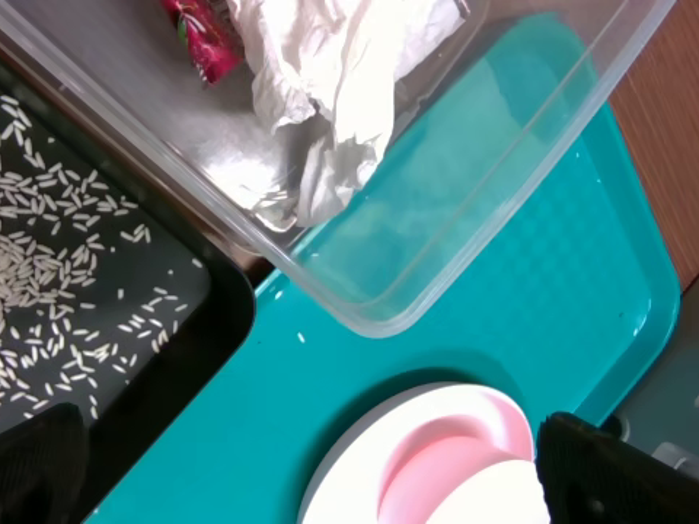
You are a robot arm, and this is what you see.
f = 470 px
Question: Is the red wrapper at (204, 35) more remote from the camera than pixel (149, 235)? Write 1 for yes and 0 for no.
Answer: 0

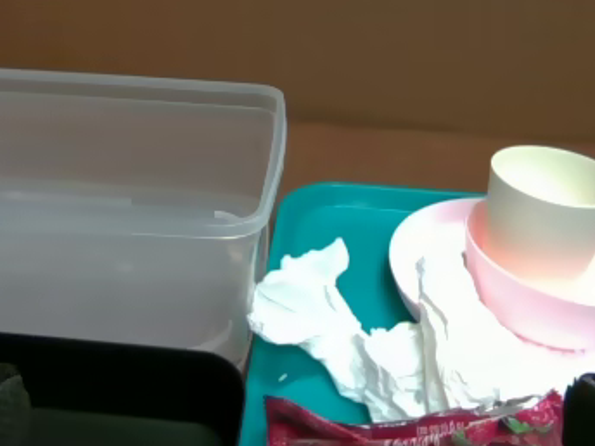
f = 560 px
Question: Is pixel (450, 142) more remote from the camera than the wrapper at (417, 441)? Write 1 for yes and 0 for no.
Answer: 1

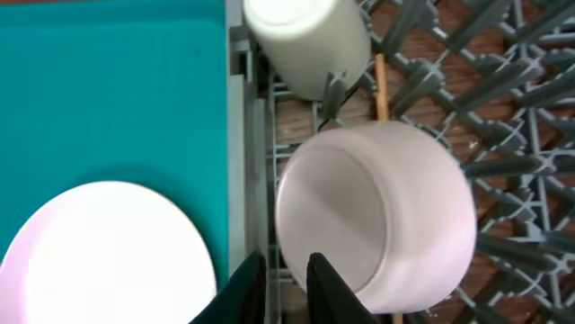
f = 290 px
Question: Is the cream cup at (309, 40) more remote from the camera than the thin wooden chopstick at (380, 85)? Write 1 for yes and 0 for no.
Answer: 0

